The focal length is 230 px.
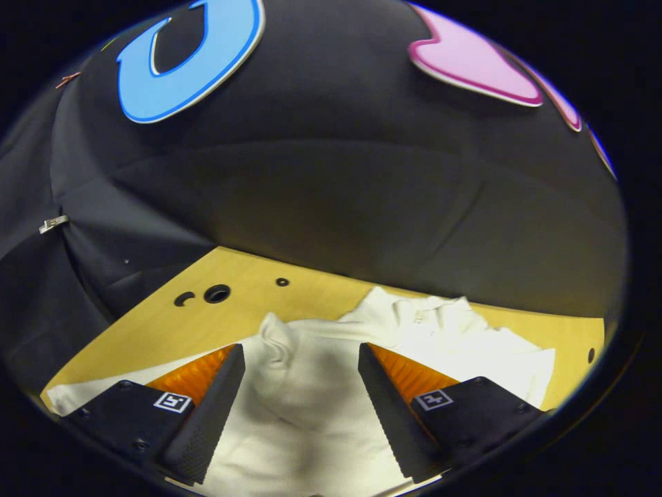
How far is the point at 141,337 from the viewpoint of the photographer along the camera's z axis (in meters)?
0.238

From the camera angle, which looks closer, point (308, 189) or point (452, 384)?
point (452, 384)

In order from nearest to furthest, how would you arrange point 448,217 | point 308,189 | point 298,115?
point 298,115, point 448,217, point 308,189

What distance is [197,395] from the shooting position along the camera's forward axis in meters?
0.066

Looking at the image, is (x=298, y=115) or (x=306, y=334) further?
(x=306, y=334)

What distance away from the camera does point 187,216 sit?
363 millimetres

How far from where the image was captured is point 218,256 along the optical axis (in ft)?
1.421

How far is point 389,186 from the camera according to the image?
213 mm

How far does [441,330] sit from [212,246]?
1.584 ft

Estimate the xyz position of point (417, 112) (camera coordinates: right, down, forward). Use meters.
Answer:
(0.078, -0.127, 0.141)

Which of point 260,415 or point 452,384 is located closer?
point 452,384

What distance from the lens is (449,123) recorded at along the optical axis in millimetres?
138

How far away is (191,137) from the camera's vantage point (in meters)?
0.214

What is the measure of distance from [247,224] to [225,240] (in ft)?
0.356

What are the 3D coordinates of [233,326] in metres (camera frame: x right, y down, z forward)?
(-0.137, 0.129, 0.277)

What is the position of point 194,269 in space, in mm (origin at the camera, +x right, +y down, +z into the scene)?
(-283, 50, 398)

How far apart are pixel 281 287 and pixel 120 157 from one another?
15.83 inches

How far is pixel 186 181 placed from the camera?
0.940ft

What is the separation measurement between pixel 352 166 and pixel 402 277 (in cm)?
20.3

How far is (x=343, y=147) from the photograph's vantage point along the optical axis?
19.2 cm

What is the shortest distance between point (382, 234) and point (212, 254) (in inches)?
14.63

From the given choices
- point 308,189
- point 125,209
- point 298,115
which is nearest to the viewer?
point 298,115

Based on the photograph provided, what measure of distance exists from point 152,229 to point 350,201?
18.28 inches
